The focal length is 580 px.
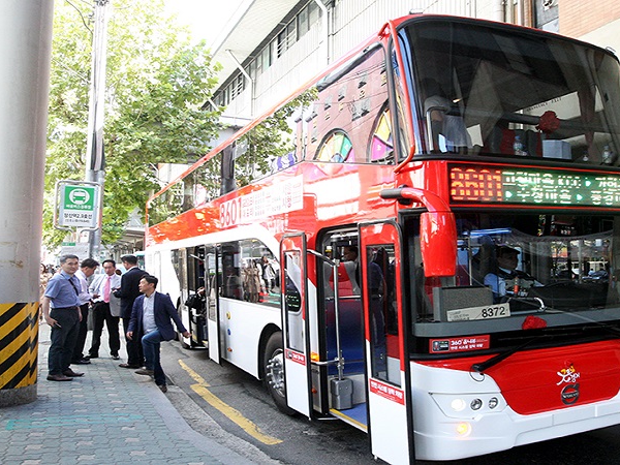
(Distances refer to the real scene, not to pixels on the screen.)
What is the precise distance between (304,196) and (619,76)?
3.22m

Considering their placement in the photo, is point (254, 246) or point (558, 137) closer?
point (558, 137)

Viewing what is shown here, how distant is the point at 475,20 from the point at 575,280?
226 centimetres

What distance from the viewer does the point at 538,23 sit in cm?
1346

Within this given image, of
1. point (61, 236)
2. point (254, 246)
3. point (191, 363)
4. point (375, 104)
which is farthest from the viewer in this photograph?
point (61, 236)

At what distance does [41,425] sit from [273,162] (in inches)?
150

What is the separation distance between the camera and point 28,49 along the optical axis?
6.83 m

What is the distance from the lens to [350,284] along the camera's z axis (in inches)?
237

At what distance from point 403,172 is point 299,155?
2.36 metres

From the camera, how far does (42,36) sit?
23.0 ft

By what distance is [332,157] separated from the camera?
571 centimetres

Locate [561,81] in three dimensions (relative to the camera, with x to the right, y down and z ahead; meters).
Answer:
(2.18, -1.31, 4.92)

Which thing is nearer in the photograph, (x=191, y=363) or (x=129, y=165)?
(x=191, y=363)

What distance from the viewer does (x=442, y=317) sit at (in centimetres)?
407

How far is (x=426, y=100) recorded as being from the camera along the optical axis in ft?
14.1

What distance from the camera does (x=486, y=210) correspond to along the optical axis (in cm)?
412

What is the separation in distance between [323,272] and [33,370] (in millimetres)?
3723

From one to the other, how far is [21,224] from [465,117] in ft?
16.7

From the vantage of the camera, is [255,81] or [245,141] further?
[255,81]

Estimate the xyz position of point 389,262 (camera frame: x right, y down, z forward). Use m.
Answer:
(0.61, 0.23, 4.44)

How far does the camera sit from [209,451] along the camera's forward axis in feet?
16.7

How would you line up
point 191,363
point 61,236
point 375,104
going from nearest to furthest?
point 375,104, point 191,363, point 61,236

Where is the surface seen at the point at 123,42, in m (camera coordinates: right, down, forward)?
(-5.93, -6.05, 18.93)
